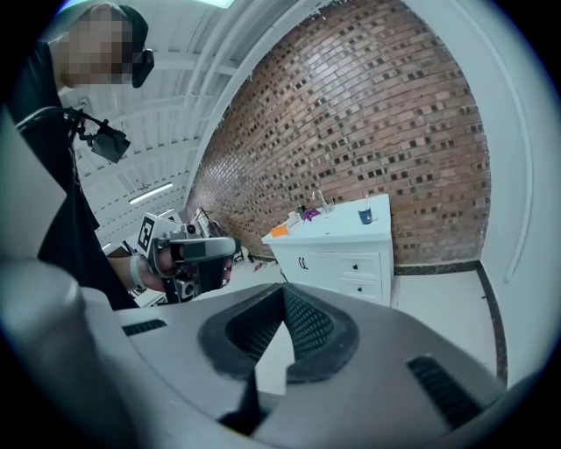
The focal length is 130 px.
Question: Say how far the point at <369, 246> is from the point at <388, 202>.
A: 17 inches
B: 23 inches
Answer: A

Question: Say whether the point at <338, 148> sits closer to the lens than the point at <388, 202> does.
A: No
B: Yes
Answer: A

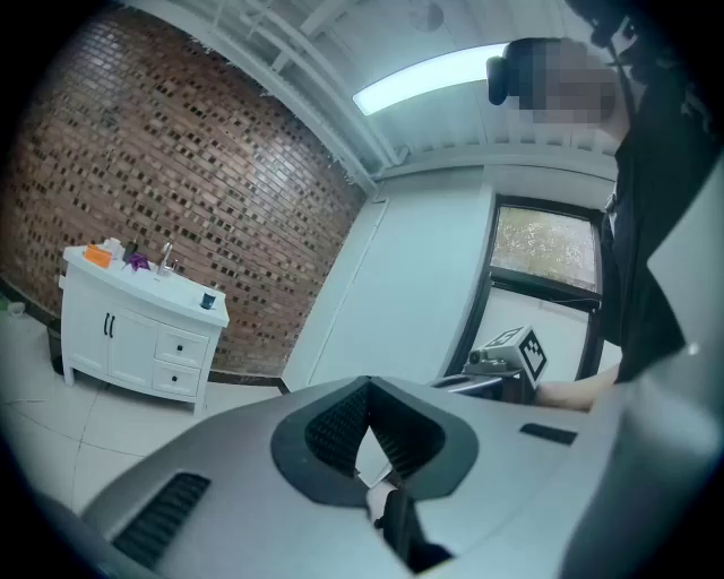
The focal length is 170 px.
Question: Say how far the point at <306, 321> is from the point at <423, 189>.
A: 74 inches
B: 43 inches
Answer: A

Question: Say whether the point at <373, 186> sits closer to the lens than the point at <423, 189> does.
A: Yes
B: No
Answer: B

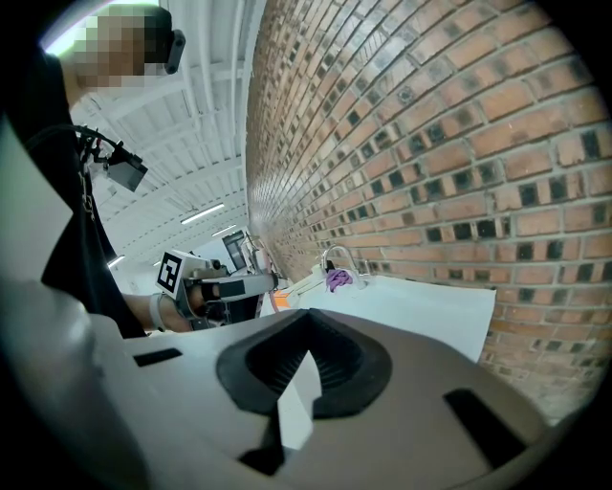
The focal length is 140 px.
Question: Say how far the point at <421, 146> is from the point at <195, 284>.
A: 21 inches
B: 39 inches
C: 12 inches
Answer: A

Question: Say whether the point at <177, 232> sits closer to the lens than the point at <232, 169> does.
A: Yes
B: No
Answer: B

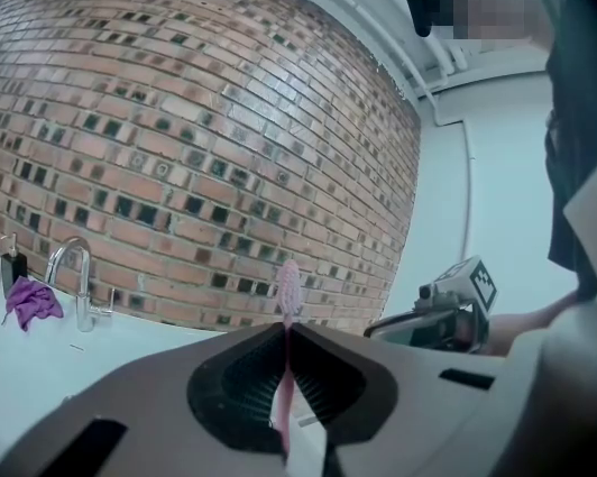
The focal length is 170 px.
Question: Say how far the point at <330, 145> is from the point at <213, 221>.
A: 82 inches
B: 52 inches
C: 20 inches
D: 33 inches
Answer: C

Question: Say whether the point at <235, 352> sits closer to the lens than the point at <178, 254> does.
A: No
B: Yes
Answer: B

